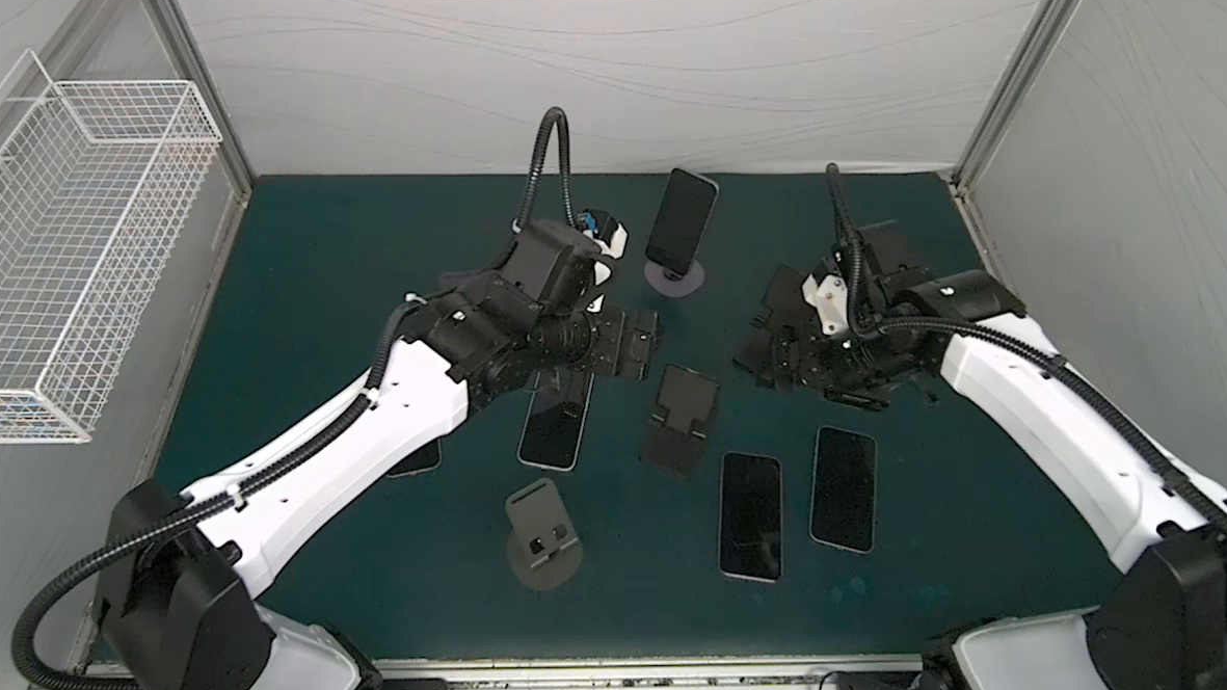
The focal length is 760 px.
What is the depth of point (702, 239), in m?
1.023
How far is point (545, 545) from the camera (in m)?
0.811
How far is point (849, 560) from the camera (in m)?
0.858
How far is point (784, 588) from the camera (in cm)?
83.9
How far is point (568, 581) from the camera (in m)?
0.841
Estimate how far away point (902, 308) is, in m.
0.597
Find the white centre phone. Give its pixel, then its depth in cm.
(535, 444), 93.4 cm
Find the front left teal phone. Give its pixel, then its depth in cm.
(841, 460), 92.2 cm
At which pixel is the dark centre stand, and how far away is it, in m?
(678, 426), 0.915 m
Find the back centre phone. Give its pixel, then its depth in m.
(688, 203), 1.008 m
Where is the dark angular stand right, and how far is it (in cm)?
(773, 345), 76.2 cm
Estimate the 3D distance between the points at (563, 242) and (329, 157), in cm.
78.1
